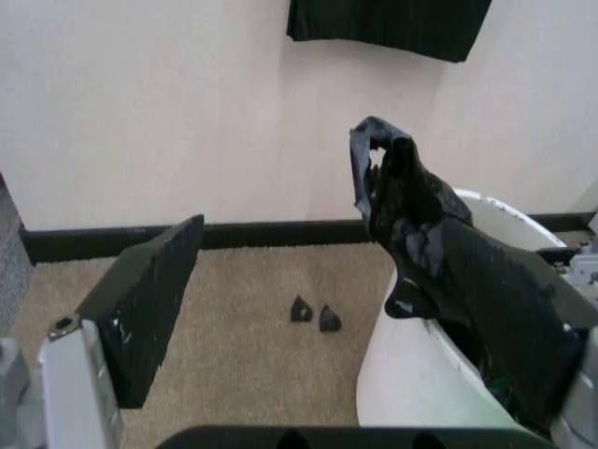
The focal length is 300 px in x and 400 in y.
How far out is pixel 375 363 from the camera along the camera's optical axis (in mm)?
422

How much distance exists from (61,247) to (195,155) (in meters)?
0.292

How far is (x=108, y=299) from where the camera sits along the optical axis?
0.245 ft

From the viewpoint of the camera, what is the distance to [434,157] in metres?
0.673

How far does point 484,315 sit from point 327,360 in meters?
0.490

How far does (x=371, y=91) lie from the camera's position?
0.552 m

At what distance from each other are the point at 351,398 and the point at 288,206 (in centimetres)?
30.9

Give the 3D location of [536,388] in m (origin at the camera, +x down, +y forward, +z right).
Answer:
(0.032, 0.079, 0.063)

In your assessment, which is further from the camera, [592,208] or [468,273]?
[592,208]

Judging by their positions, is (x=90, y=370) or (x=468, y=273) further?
(x=468, y=273)

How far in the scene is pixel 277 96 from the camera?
51.7 centimetres

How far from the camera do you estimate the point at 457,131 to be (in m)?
0.650

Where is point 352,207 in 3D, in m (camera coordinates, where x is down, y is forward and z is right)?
(-0.036, 0.698, 0.128)

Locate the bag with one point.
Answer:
(439,253)

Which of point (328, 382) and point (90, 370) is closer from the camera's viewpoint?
point (90, 370)

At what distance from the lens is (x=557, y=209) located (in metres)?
0.883

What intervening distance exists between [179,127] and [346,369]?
0.435 metres

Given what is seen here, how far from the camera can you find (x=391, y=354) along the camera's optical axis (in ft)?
1.233
